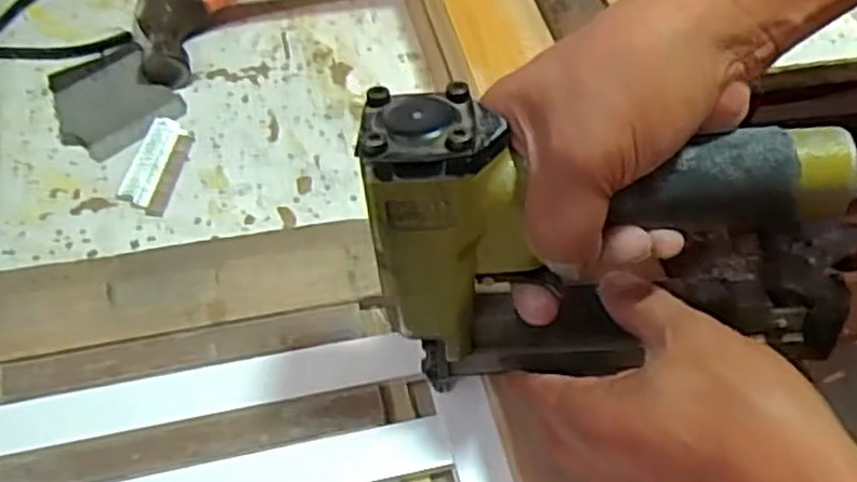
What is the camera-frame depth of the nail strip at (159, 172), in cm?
48.9
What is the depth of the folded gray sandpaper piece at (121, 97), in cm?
51.6
